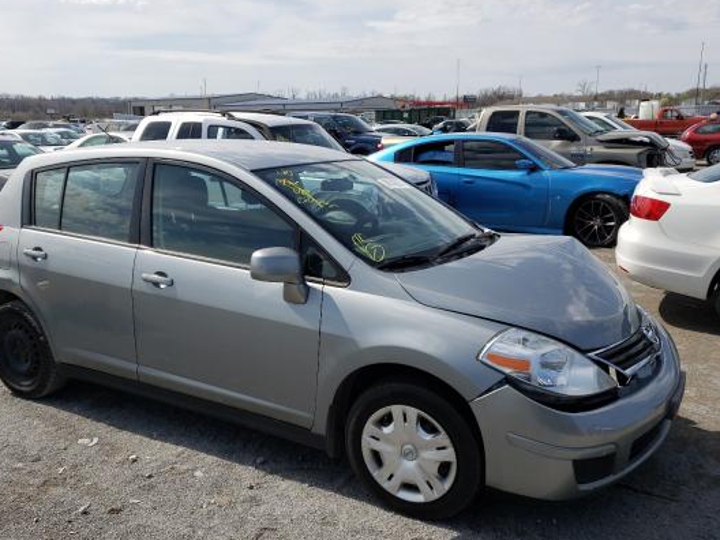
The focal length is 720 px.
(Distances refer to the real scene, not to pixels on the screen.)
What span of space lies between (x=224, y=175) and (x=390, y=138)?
16799 mm

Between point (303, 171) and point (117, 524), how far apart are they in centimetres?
203

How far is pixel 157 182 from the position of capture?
13.1 ft

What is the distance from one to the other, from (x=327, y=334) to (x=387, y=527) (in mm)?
916

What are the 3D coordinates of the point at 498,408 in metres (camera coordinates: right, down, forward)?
(0.57, 0.57, 2.98)

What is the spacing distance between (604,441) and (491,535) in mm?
672

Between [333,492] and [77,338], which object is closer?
[333,492]

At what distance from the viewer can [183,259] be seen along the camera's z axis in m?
3.82

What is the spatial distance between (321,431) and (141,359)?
1.20 metres

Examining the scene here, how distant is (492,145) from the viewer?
972 cm

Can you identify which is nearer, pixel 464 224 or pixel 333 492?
pixel 333 492

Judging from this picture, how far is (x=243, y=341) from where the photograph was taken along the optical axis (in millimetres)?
3586

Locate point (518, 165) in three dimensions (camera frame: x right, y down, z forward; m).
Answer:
(2.07, -1.36, 9.52)

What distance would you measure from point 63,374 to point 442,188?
6434 mm

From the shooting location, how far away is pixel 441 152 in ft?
33.2

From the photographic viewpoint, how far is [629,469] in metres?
3.15

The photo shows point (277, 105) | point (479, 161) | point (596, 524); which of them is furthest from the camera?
point (277, 105)

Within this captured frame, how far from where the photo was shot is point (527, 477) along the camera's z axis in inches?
119

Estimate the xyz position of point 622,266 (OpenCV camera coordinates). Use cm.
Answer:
(223, -3, 621)

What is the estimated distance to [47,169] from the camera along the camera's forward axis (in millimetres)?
4537

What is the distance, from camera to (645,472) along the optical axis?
3.72 m

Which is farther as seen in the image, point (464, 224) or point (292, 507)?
point (464, 224)

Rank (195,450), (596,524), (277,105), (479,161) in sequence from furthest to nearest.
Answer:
(277,105) → (479,161) → (195,450) → (596,524)
